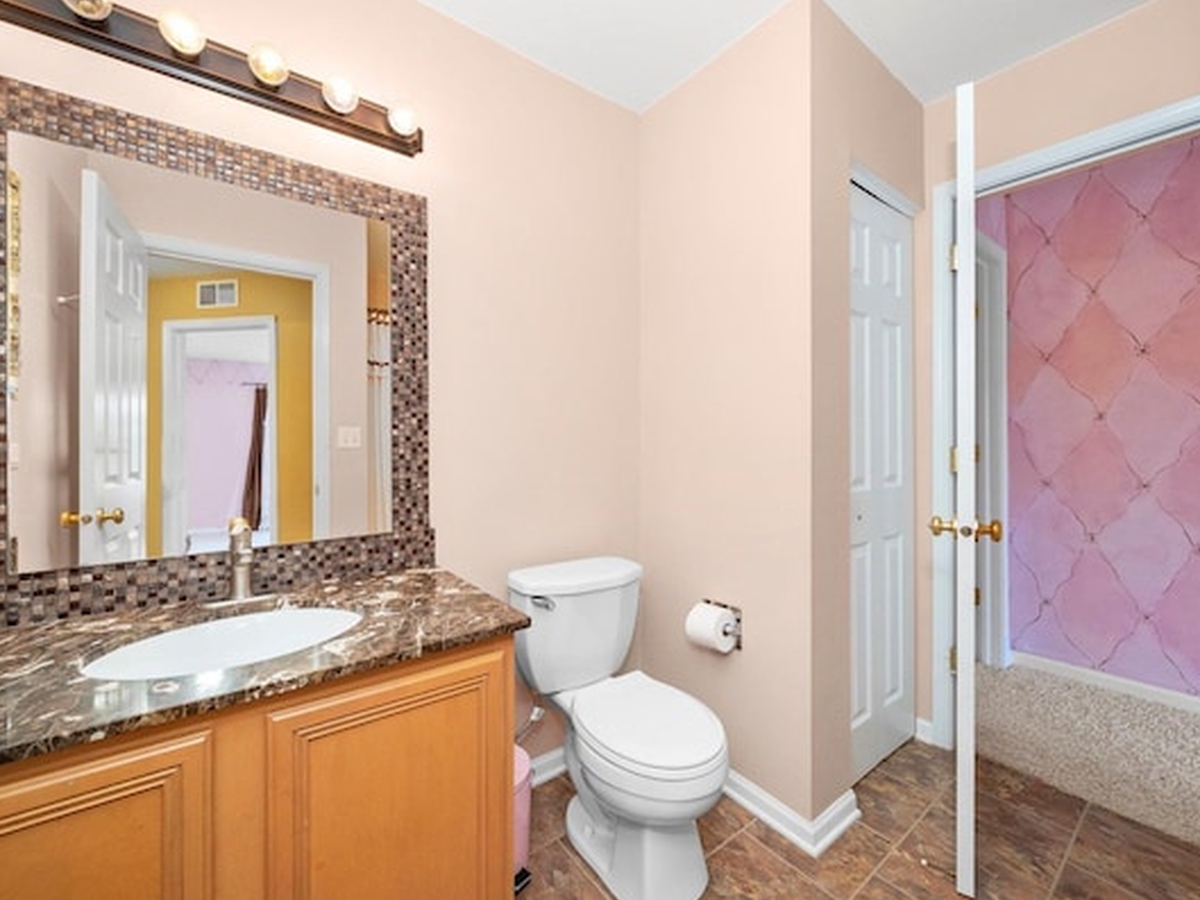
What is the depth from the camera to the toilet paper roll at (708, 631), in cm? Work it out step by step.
Opposite edges: (683, 627), (740, 627)
Physical span across the line of sight ≈ 18.7 cm
Apparent span = 740 - 683 = 57 px
Focal length ≈ 530 px
Depth = focal length × physical span / apparent span = 530 × 18.7 / 57 = 173.9 cm
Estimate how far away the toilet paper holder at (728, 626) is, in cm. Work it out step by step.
Opposite edges: (715, 600), (738, 650)
Physical span across the line of sight ≈ 18.0 cm
Apparent span = √((738 - 715)² + (650 - 600)²) = 55 px
Depth = focal length × physical span / apparent span = 530 × 18.0 / 55 = 173.5 cm
